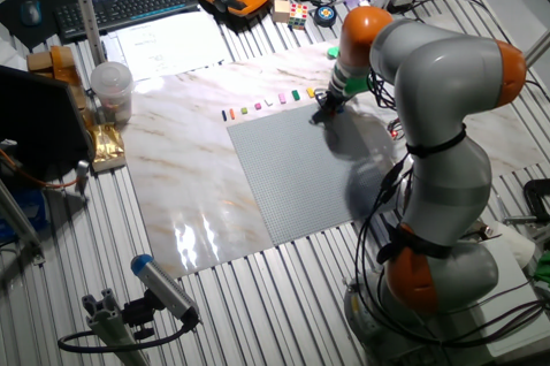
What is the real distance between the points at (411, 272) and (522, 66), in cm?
40.3
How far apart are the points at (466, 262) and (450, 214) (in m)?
0.124
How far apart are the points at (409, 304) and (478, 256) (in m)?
0.163
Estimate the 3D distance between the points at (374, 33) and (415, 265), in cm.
52.6
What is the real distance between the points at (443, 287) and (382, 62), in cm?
44.6
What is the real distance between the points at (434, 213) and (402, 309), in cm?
19.8
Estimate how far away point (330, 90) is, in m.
1.472
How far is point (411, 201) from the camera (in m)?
0.979
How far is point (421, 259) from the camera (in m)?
0.946
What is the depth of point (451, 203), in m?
0.913
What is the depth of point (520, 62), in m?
0.856
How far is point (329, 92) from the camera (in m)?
1.486
